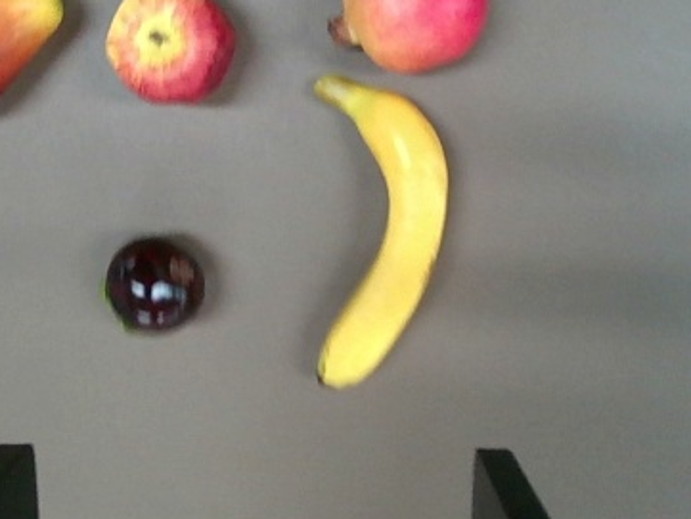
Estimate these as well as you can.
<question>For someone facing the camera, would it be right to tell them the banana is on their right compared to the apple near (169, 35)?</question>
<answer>no</answer>
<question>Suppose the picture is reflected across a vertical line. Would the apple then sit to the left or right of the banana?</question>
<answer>right</answer>
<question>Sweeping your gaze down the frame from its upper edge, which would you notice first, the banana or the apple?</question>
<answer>the apple</answer>
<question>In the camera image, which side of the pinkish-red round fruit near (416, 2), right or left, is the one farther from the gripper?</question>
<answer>right</answer>
